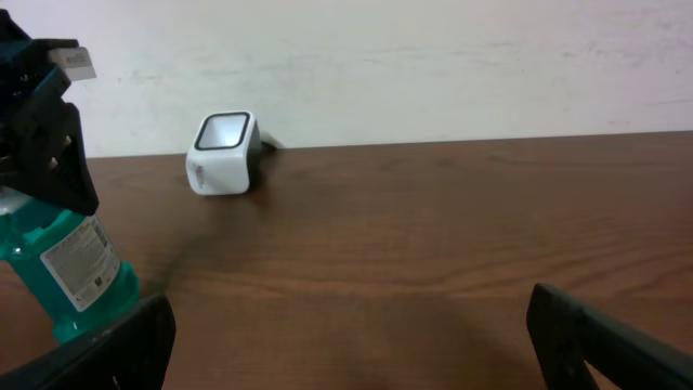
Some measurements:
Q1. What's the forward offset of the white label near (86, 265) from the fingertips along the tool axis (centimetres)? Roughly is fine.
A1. roughly 14 cm

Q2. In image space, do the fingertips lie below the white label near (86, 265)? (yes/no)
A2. yes

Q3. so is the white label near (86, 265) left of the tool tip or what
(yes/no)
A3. yes

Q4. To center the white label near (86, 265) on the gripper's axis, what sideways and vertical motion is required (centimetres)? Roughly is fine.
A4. 19 cm to the left / 9 cm down

